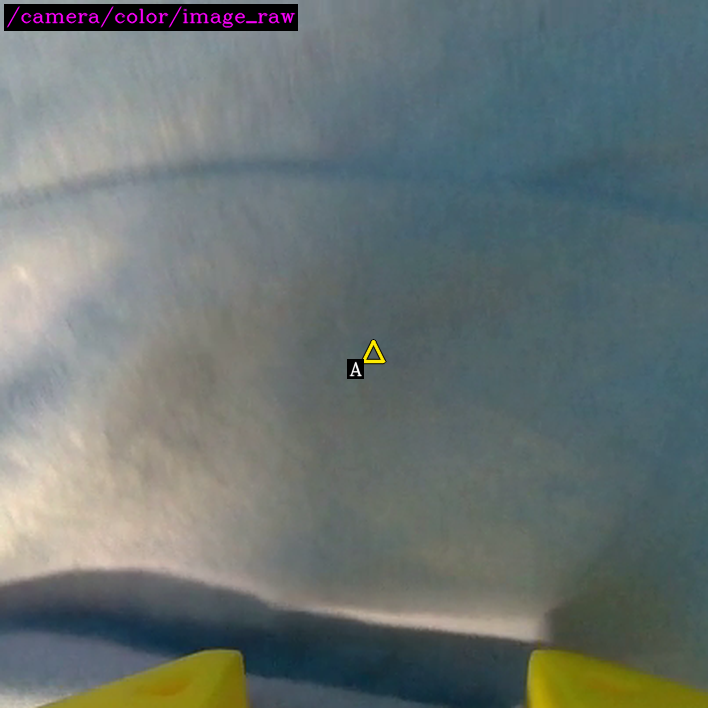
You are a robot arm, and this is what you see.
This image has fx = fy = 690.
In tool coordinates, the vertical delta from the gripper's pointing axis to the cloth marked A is 4 centimetres up.
